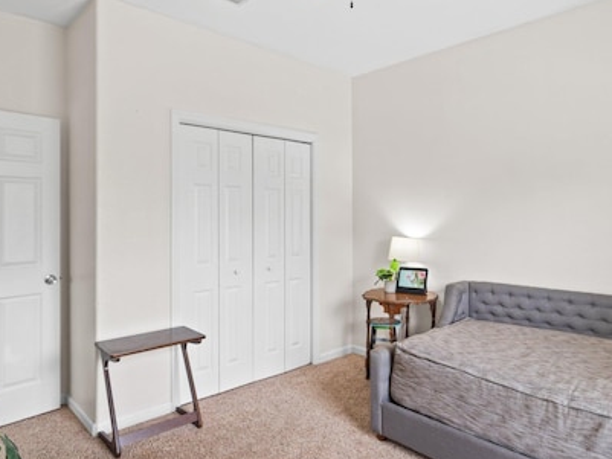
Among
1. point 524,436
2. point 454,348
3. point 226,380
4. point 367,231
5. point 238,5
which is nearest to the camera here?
point 524,436

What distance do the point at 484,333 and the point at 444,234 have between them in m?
1.00

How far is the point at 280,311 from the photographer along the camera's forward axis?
12.7ft

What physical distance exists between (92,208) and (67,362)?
3.98 ft

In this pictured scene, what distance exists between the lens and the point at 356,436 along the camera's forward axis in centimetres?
271

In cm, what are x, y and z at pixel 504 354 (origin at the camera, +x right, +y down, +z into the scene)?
(111, 70, 234)

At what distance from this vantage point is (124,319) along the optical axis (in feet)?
9.96

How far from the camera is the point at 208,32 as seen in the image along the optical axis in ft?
11.0

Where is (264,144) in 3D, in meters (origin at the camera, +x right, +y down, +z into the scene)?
(-0.32, -0.71, 3.69)

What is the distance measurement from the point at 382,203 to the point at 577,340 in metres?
2.02

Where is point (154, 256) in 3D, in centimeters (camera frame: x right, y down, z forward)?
(-99, 18, 315)

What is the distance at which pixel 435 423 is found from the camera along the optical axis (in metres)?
2.34

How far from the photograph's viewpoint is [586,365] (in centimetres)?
212

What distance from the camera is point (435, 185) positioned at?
358cm

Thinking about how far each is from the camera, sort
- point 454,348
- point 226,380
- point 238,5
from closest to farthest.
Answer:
point 454,348
point 238,5
point 226,380

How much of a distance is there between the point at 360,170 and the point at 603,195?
217cm

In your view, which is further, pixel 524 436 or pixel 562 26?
pixel 562 26

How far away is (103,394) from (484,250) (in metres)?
2.77

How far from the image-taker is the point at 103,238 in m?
2.94

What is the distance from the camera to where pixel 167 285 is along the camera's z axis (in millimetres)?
3209

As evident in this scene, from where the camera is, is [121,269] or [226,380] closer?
[121,269]

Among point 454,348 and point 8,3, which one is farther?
point 8,3

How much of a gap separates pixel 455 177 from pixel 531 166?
62cm
